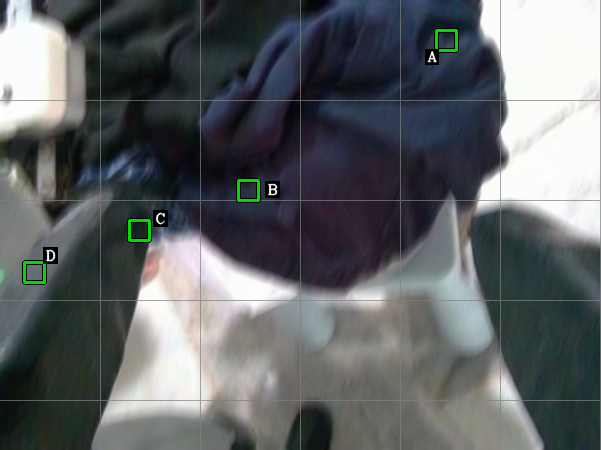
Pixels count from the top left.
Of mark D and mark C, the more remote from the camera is mark C.
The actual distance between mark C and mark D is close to 29 mm.
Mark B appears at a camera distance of 303 mm.
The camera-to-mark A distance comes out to 308 mm.
